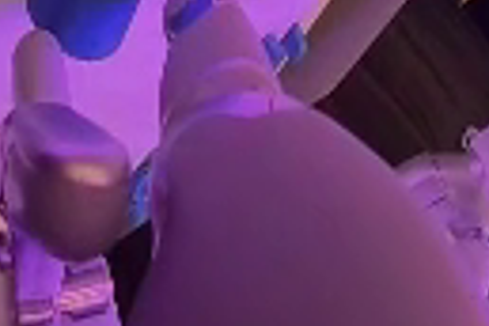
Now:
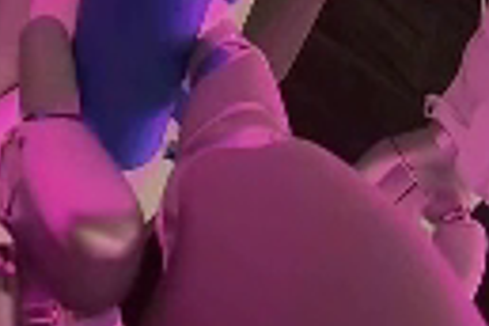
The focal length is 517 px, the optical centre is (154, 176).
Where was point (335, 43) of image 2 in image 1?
[376, 84]
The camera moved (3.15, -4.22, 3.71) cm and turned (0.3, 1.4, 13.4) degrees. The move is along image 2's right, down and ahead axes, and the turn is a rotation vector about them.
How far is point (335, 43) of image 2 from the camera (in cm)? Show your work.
Same point in image 1: (376, 84)
Lens distortion: too large to triangulate
Estimated depth: about 133.8 cm
